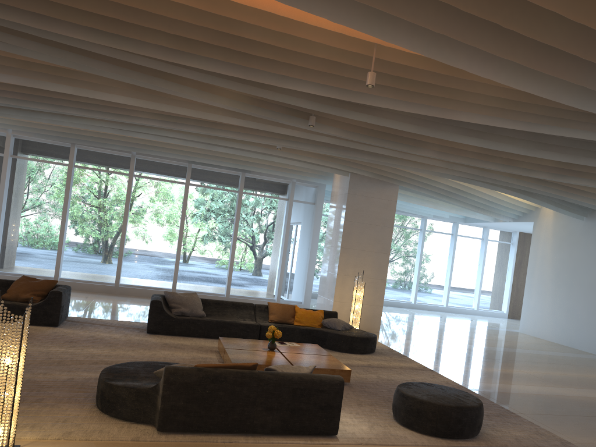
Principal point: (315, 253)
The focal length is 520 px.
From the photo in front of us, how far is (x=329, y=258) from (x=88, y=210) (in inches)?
239

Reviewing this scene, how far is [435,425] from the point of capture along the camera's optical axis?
526cm

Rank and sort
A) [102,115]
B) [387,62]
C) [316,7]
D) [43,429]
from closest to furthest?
1. [316,7]
2. [43,429]
3. [387,62]
4. [102,115]

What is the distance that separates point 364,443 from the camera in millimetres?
4866

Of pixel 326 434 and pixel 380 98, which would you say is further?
pixel 380 98

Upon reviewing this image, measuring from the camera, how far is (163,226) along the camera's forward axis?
1327cm

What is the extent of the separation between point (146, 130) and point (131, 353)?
14.7 ft

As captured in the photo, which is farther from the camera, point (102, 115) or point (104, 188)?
point (104, 188)

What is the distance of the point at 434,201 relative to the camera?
15.8 m

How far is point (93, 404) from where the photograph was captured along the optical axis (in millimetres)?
4948

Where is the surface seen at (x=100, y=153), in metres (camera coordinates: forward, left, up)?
(12.77, 5.33, 2.46)

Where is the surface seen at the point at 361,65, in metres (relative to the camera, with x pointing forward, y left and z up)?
(5.49, -0.49, 2.00)

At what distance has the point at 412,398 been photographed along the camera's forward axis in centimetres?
543

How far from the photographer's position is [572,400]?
25.8ft

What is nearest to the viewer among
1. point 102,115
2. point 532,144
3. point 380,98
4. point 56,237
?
point 380,98

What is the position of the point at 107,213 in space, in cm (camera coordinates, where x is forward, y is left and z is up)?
(1288, 520, 100)

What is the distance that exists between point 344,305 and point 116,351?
5.93 m

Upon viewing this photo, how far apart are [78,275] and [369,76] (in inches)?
399

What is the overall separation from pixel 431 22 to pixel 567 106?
279cm

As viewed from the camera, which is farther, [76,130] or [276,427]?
[76,130]

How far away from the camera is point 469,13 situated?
12.6 ft

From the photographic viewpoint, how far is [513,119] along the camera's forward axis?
6.07 meters

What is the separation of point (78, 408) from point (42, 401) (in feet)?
1.21
